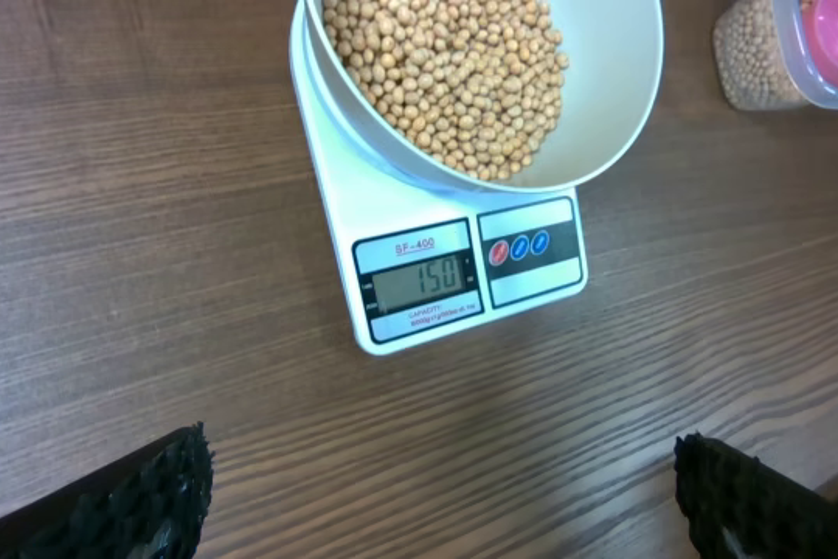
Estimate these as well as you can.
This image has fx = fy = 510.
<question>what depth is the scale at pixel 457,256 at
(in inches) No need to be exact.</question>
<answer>11 inches</answer>
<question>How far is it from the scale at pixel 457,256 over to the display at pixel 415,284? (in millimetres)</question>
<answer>29 millimetres</answer>
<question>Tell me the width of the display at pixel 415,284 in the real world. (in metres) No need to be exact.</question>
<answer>0.02 metres</answer>
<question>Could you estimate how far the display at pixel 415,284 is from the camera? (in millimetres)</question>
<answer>270 millimetres</answer>
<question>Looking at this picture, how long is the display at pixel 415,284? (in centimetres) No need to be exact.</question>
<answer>5 centimetres</answer>
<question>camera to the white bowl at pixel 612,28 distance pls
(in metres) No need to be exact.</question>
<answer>0.26 metres</answer>
